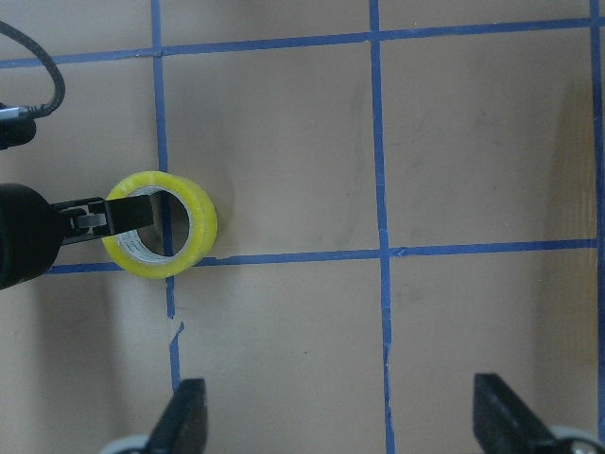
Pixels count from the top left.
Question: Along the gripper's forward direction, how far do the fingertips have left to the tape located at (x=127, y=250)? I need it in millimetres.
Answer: 291 mm

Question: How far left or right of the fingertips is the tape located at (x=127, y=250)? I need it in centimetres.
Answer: left 19.7 cm

